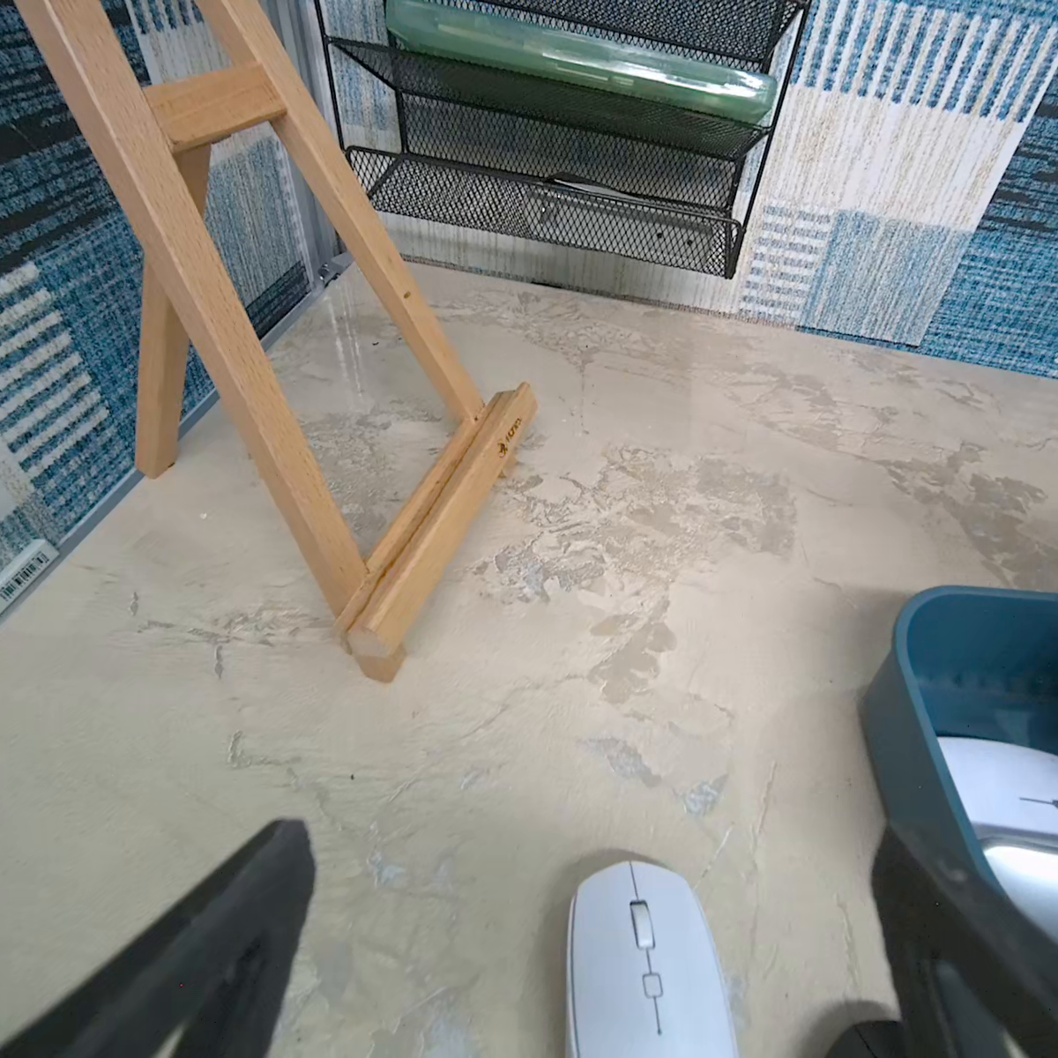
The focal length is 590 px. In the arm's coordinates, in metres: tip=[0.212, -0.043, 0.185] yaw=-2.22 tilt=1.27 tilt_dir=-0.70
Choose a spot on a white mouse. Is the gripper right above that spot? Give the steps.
White mouse: pixel (648, 994)
Spot straight below the gripper: (537, 1024)
Error right in the picture ≈ 0.036 m
Error up in the picture ≈ 0.004 m
Picture right, in the arm's axes = (cos(yaw), sin(yaw)) = (cos(-2.22), sin(-2.22)) = (-0.605, -0.797)
Picture up, in the arm's axes = (-sin(yaw), cos(yaw)) = (0.797, -0.605)
Move = error right × picture right + error up × picture up = 0.036 × (-0.605, -0.797) + 0.004 × (0.797, -0.605) = (-0.019, -0.031) m
Goal = tip + move = (0.212, -0.043) + (-0.019, -0.031) = (0.193, -0.074) m
Distance to move = √((-0.019)² + (-0.031)²) = 0.036 m
Lined up (within 0.02 m)? 0.036 ≥ 0.02, so no
